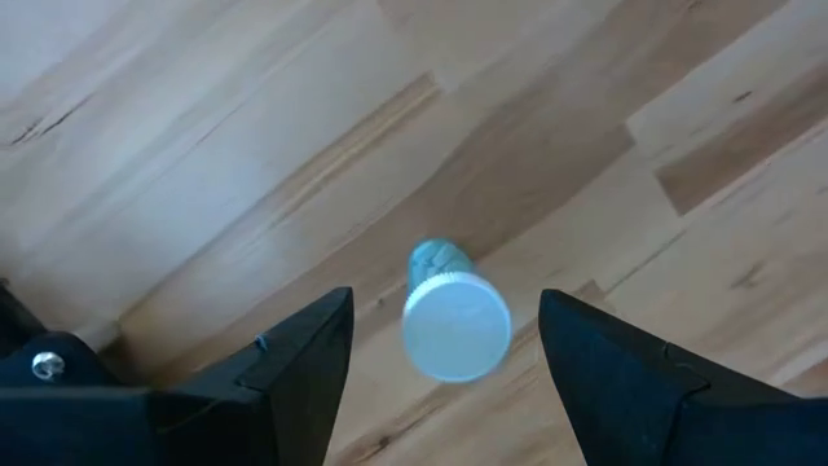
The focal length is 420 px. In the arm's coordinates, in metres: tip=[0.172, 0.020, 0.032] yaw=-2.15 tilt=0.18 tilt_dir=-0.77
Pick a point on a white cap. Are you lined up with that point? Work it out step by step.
White cap: pixel (452, 322)
Spot straight below the gripper: (455, 309)
Gap right in the image ~ -0.002 m
Gap up in the image ~ 0.001 m
Image right, in the arm's axes = (cos(yaw), sin(yaw)) = (cos(-2.15), sin(-2.15)) = (-0.547, -0.837)
Image up, in the arm's axes = (-sin(yaw), cos(yaw)) = (0.837, -0.547)
Move = gap right * image right + gap up * image up = -0.002 * (-0.547, -0.837) + 0.001 * (0.837, -0.547) = (0.002, 0.001) m
Goal = tip + move = (0.172, 0.020) + (0.002, 0.001) = (0.174, 0.021) m
Distance to move = sqrt(0.002**2 + 0.001**2) = 0.002 m
Lined up (within 0.02 m)? 0.002 < 0.02, so yes
